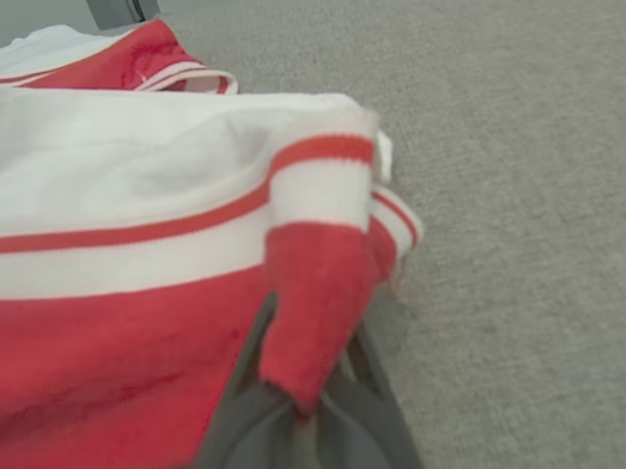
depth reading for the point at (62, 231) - 4.8 inches
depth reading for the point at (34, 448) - 4.5 inches
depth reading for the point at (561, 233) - 5.8 inches
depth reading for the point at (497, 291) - 5.4 inches
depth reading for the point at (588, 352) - 4.9 inches
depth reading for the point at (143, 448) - 4.4 inches
